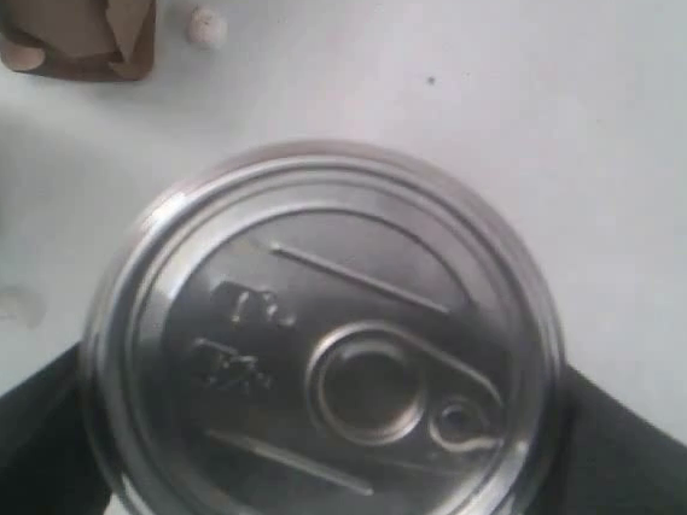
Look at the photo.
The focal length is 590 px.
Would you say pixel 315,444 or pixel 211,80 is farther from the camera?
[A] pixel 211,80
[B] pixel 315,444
A
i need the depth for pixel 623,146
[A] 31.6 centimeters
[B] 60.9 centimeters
A
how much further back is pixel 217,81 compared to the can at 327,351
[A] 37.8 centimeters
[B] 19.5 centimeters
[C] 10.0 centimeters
B
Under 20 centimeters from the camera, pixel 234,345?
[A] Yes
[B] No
A
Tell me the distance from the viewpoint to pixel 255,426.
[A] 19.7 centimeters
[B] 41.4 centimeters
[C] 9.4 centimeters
C
